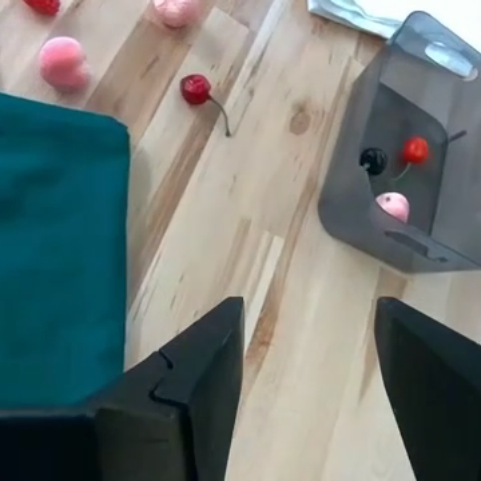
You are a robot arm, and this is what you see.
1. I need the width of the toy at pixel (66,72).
3.1 cm
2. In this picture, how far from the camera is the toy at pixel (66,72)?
28.5 cm
